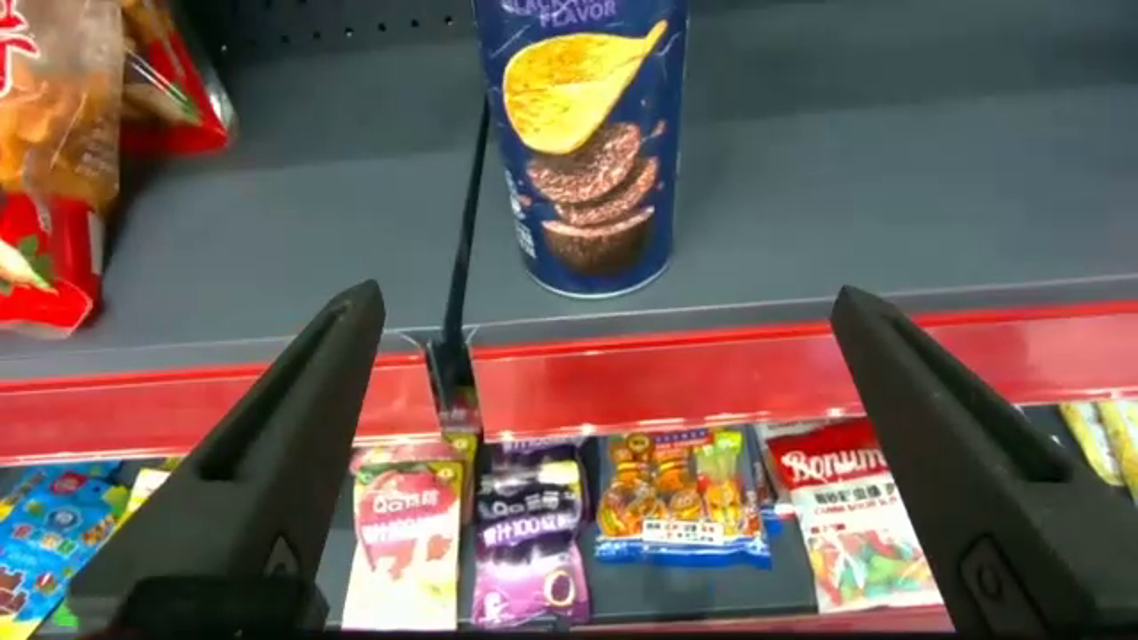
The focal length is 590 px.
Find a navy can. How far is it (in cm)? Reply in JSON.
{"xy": [582, 56], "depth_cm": 16.3}
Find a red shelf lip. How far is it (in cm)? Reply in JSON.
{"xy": [662, 381], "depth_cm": 22.2}
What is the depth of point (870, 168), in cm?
27.3
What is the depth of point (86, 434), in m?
0.254
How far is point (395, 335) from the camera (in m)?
0.232
